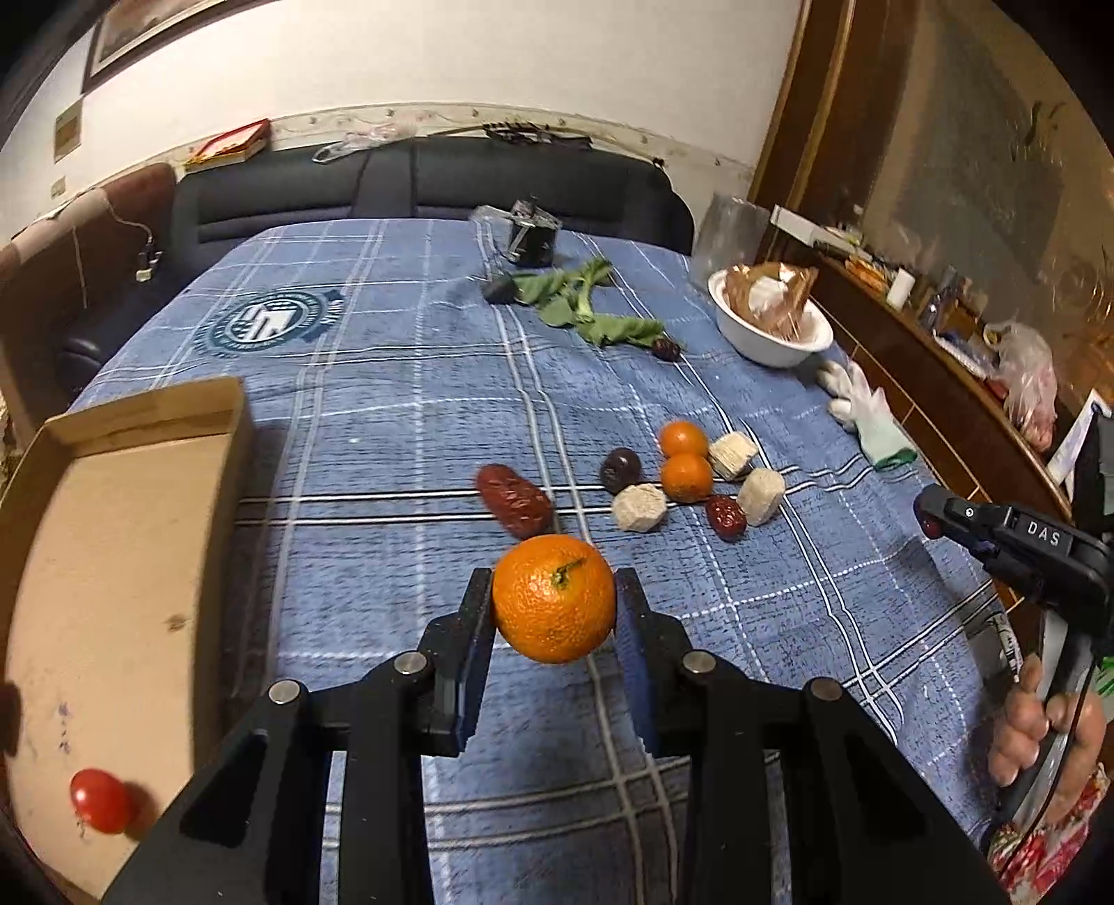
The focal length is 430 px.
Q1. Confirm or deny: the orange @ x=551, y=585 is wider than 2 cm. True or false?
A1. True.

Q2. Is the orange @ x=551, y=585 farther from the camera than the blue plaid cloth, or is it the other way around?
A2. The blue plaid cloth.

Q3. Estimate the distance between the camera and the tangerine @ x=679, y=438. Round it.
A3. 26 cm.

